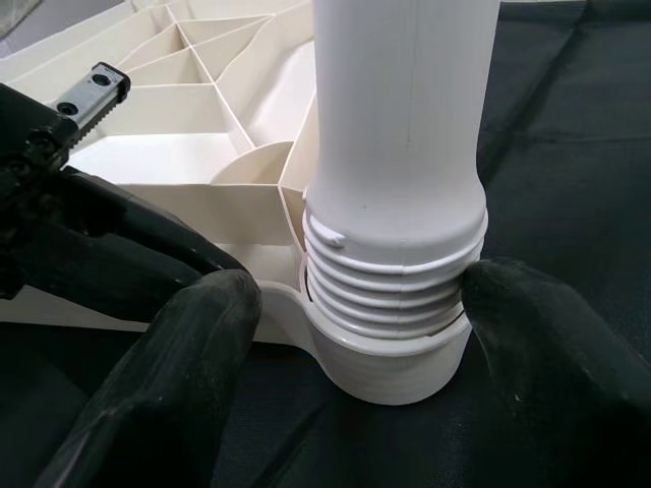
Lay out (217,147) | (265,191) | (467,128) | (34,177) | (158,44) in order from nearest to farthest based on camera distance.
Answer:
(467,128), (34,177), (265,191), (217,147), (158,44)

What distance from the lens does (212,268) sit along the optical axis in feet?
0.425

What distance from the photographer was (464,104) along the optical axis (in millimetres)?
82

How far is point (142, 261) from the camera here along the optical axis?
0.121m

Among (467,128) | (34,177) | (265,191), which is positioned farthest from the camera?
(265,191)

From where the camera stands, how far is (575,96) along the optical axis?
0.281 meters

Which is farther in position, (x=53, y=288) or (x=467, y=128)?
(x=53, y=288)

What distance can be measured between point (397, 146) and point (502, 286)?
3.4 centimetres

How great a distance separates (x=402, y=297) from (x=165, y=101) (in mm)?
252

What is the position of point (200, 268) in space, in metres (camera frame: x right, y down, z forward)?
(-0.039, 0.009, 0.129)

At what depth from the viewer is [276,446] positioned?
12.9 cm

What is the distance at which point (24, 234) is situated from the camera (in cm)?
11.7

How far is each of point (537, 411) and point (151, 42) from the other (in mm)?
421

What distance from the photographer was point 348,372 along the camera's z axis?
0.403 feet

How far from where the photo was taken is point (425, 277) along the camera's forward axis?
96mm

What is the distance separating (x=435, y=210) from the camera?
0.091 meters

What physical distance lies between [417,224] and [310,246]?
0.030 meters

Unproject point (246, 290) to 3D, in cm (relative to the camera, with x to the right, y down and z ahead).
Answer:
(-1.7, 1.1, 8.8)

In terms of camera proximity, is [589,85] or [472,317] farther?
[589,85]

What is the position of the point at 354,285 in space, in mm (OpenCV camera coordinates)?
(7, 11, 101)

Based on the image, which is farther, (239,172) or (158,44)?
(158,44)

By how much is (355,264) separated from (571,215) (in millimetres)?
145
